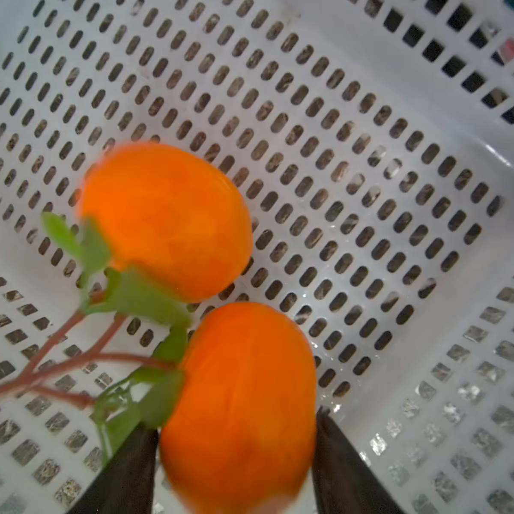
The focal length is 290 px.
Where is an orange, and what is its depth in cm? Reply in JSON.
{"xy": [240, 429], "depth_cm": 7.8}
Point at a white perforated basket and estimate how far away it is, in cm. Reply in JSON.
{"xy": [443, 189], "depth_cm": 14.3}
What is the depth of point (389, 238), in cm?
14.7
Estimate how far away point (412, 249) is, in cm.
14.6
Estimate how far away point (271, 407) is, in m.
0.081
